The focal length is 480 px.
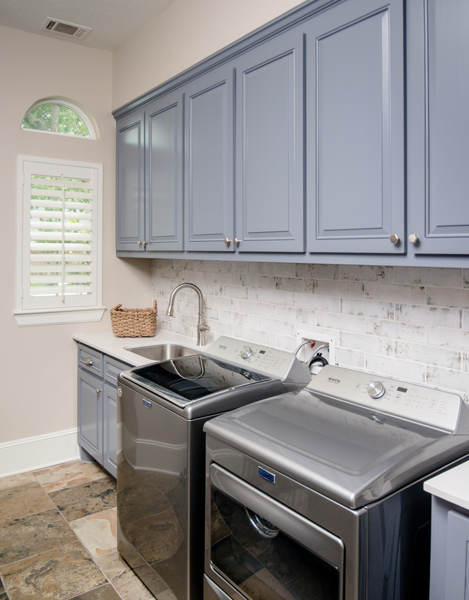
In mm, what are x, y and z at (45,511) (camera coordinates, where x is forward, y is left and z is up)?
(2715, 1061, -1190)

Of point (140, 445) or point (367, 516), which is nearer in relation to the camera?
point (367, 516)

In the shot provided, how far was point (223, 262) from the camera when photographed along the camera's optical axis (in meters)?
2.84

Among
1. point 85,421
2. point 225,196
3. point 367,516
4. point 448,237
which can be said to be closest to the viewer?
point 367,516

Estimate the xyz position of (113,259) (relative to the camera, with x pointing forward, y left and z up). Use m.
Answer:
(3.52, 0.88, 0.30)

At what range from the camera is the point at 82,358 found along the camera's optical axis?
328 cm

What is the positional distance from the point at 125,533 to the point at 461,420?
5.22 feet

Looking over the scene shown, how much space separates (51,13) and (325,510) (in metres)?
3.05

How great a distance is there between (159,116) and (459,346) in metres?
2.07

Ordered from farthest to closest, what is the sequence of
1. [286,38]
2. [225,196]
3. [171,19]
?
[171,19] > [225,196] > [286,38]

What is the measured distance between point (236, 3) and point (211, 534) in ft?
7.22

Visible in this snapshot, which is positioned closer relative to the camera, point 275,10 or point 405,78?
point 405,78

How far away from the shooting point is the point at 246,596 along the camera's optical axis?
58.2 inches

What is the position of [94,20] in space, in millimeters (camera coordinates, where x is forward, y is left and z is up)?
(2936, 852, 1699)

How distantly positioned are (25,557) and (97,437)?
0.82 m

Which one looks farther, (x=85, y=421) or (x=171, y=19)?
(x=85, y=421)

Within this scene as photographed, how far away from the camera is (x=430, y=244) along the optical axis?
1.39 meters

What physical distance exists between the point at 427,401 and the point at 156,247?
1876 mm

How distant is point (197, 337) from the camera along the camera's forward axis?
3027 mm

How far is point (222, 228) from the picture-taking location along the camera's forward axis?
2.29 m

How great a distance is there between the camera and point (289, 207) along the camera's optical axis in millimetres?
1884

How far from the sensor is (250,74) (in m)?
2.06

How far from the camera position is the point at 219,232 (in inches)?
91.4
